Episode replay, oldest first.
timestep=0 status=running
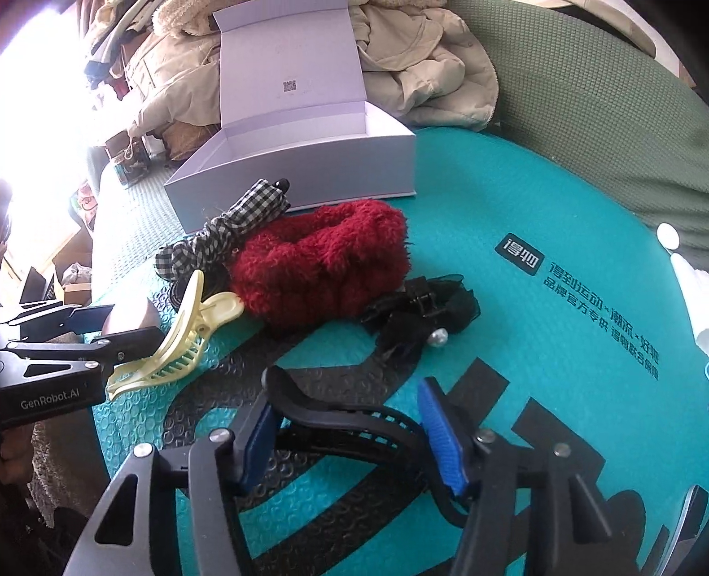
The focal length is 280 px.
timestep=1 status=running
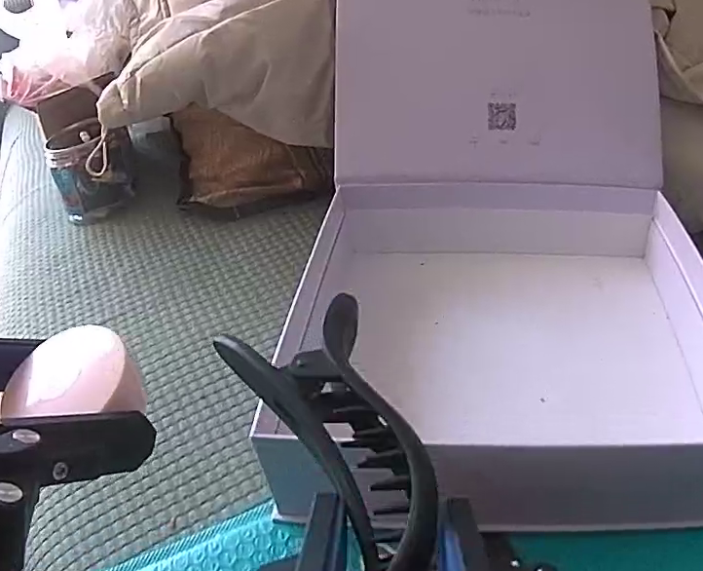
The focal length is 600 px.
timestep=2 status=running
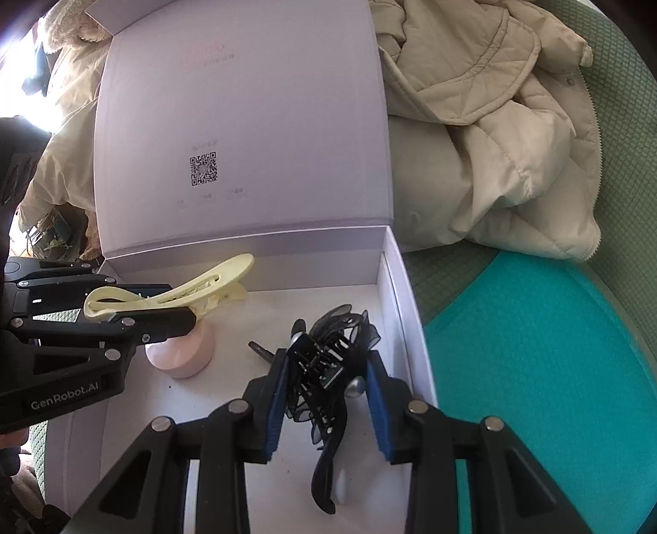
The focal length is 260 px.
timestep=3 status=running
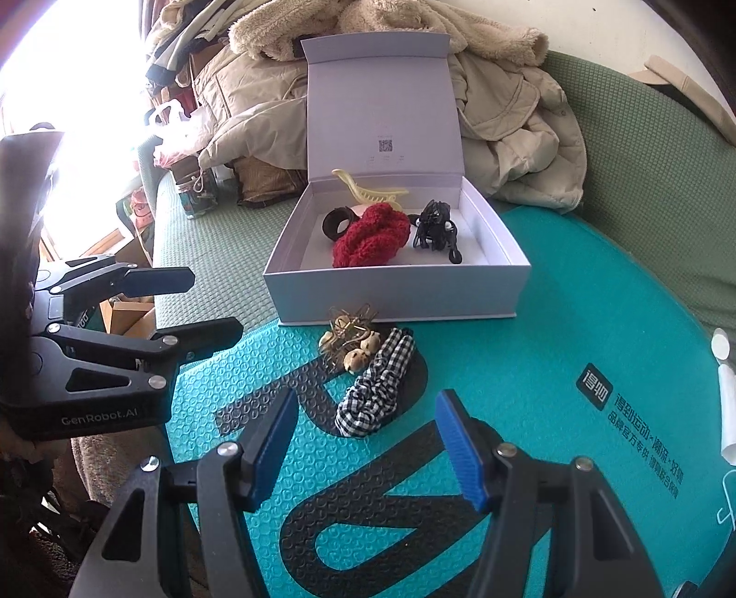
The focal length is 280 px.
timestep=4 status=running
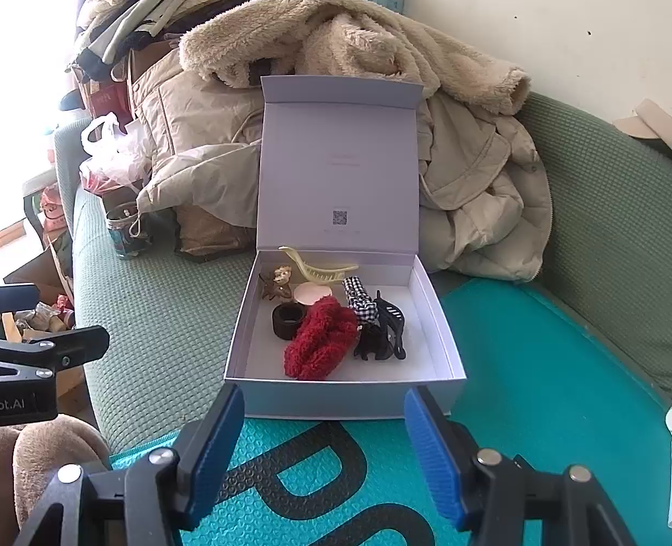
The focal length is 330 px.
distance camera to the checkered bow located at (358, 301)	0.392 meters
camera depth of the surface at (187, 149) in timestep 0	0.409 meters
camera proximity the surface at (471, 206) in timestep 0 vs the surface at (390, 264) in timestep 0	the surface at (390, 264) in timestep 0
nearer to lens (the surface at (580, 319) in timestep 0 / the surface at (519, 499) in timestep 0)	the surface at (519, 499) in timestep 0
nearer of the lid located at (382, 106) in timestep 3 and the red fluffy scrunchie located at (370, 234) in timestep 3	the red fluffy scrunchie
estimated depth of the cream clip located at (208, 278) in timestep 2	0.159 meters
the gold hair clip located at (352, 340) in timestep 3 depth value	0.213 meters
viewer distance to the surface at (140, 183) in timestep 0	0.396 meters
